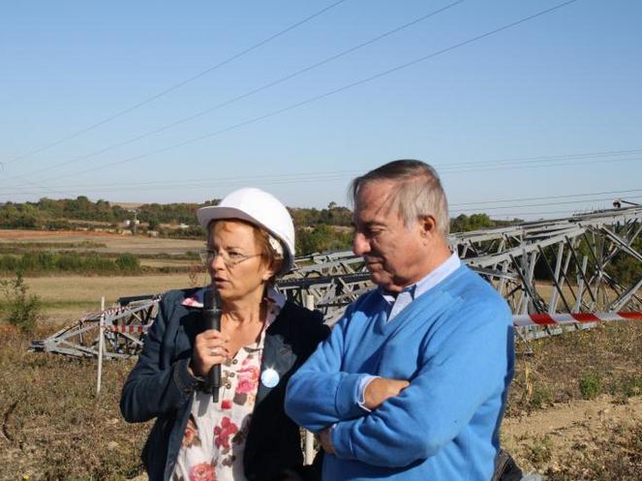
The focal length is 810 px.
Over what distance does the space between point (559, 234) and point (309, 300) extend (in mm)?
13674

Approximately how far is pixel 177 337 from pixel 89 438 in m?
5.71

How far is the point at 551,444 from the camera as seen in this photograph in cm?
713

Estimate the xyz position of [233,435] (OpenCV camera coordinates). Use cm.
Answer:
(-29, 64, 264)

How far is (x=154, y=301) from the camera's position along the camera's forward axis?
51.5 ft

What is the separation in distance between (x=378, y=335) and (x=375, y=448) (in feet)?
1.22

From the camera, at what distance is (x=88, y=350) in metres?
14.7

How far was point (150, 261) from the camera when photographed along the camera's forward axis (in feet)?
183

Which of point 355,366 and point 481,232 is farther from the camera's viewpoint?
point 481,232

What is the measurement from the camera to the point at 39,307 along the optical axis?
64.5ft

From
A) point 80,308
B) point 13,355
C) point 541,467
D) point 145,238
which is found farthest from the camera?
point 145,238

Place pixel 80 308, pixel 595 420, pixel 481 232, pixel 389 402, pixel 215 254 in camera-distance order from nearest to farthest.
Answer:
pixel 389 402 < pixel 215 254 < pixel 595 420 < pixel 481 232 < pixel 80 308

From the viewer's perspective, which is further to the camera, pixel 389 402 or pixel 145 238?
pixel 145 238

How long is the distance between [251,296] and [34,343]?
1350 centimetres

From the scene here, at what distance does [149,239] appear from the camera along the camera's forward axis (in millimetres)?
74656

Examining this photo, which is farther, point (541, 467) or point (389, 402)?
point (541, 467)

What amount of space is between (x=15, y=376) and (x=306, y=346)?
10667 mm

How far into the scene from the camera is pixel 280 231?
108 inches

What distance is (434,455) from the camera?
87.1 inches

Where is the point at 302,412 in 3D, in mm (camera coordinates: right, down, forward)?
(-54, 504, 2365)

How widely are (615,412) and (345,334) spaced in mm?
7119

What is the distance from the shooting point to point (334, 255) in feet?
60.1

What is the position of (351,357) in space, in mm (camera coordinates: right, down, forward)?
(94, 356, 2456)
